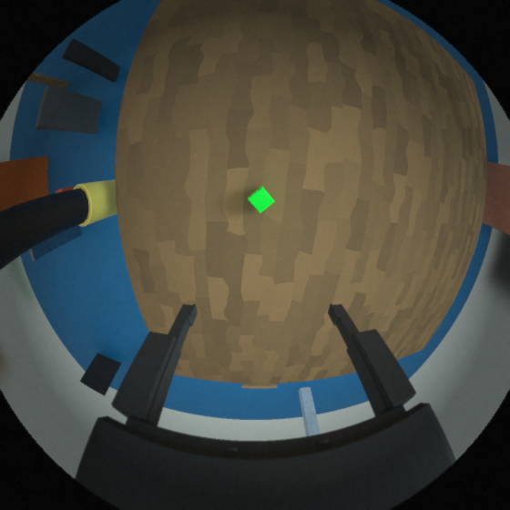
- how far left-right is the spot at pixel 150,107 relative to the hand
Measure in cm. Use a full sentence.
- The side-to-side move that centers the gripper on the spot at pixel 150,107 is 17.9 cm left.
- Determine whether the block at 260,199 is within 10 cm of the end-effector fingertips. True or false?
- false
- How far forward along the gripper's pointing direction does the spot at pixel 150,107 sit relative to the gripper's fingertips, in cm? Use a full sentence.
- The forward offset of the spot at pixel 150,107 from the gripper's fingertips along the tool axis is 15.9 cm.
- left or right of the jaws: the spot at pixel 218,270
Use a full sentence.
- With the gripper as reference, the spot at pixel 218,270 sits to the left.
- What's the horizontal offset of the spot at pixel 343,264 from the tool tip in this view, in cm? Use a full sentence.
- Taken left-right from the claw, the spot at pixel 343,264 is located 16.0 cm right.
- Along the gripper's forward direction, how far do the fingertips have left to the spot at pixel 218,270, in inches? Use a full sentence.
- The approach-axis offset between the TCP and the spot at pixel 218,270 is 6.5 in.
